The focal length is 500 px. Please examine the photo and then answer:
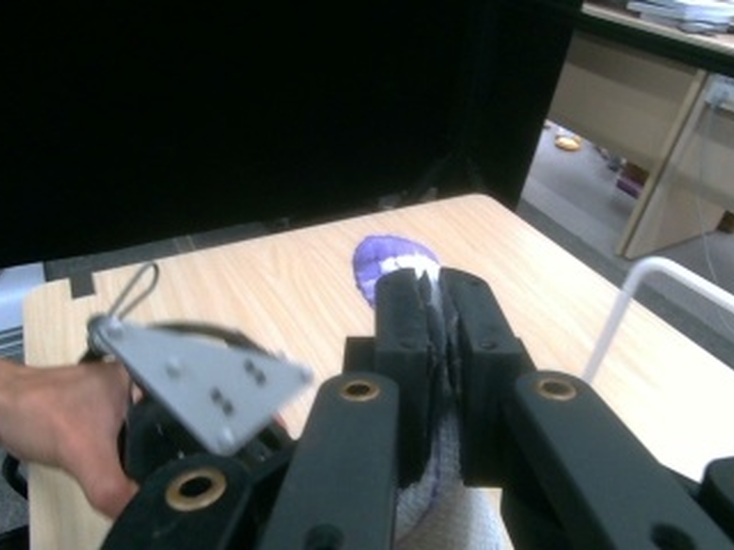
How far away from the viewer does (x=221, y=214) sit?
1.337 meters

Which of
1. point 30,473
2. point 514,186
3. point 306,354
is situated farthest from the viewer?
point 514,186

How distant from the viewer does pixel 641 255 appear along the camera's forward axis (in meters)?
1.781

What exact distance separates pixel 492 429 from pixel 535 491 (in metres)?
0.013

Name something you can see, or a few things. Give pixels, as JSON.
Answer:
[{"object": "purple hem", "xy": [388, 253]}]

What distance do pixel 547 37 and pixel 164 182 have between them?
3.426ft

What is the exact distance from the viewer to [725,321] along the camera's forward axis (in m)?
1.529

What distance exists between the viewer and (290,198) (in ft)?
4.636

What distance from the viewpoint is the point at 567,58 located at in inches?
71.71

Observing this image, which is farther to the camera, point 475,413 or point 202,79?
point 202,79

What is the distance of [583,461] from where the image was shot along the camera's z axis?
55mm

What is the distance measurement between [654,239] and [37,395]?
6.366ft

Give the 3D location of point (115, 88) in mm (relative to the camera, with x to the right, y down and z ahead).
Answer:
(-514, -383, 1029)

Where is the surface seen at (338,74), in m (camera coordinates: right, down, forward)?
(-0.071, -0.503, 1.249)

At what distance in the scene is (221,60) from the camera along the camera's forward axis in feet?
3.592

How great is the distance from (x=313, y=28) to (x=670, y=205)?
1312 millimetres

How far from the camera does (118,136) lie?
3.575 feet

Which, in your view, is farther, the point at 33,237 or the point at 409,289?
the point at 33,237
